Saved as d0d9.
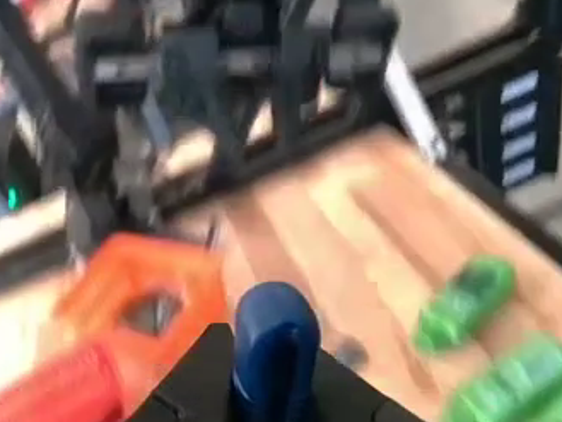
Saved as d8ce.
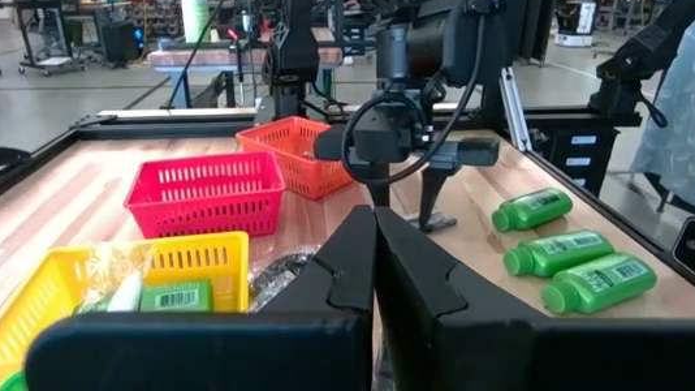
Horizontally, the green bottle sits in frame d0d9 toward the right.
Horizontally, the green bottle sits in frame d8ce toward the right.
